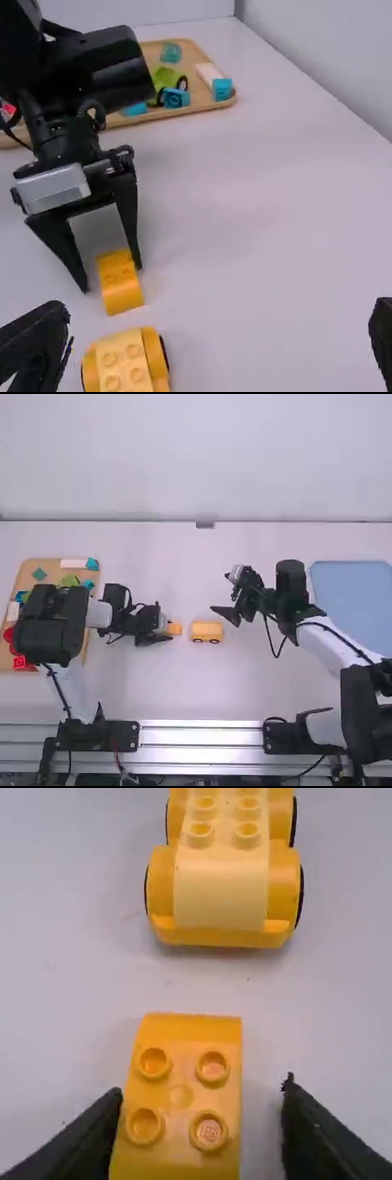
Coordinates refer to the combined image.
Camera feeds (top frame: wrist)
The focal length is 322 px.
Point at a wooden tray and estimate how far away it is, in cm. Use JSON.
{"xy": [190, 58], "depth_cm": 62.8}
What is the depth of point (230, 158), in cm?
43.0
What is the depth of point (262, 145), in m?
0.451
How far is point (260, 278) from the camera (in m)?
0.308
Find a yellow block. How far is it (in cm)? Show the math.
Pixel: (120, 283)
Opposite edges: (111, 252), (125, 310)
Span in the image = √((125 − 111)² + (310 − 252)²) = 60 px
True span ≈ 5.4 cm
Depth = focal length × true span / span in the image = 322 × 5.4 / 60 = 29.0 cm
